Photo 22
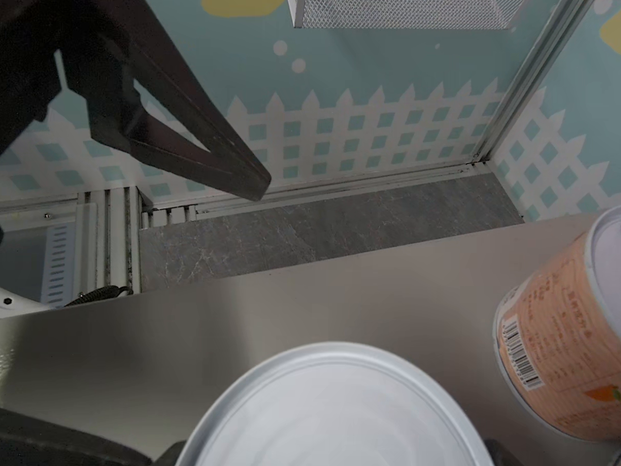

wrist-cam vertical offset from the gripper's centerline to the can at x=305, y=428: 1.8 centimeters up
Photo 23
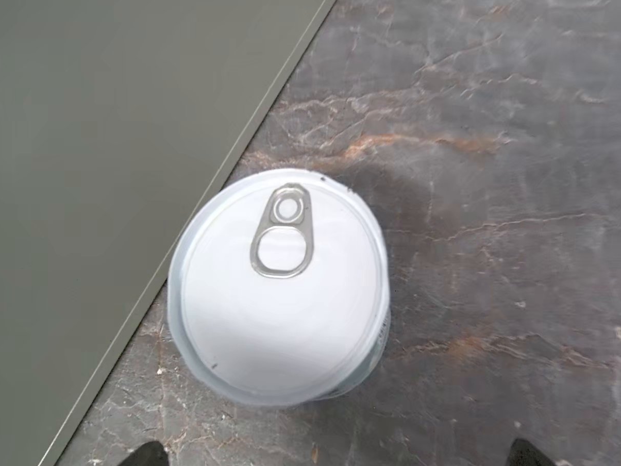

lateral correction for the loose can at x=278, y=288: Left
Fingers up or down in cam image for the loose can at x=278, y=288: Up
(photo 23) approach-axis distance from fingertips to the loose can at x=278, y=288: 3.8 centimeters
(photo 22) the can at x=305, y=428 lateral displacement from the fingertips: 0.6 centimeters left
